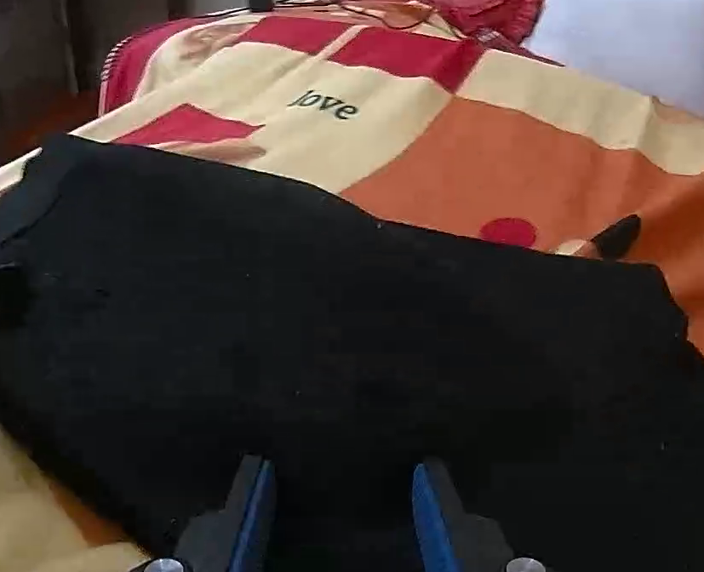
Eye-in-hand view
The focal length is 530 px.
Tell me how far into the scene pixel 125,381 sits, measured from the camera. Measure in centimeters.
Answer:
It's 13.8 centimeters away.
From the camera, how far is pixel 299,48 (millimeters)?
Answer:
Around 413 millimeters.
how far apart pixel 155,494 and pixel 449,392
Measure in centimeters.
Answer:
It comes to 7.9 centimeters.
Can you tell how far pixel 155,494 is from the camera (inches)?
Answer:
4.5 inches from the camera.
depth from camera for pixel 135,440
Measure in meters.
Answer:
0.125 meters from the camera.
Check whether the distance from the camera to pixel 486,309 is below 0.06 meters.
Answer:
No
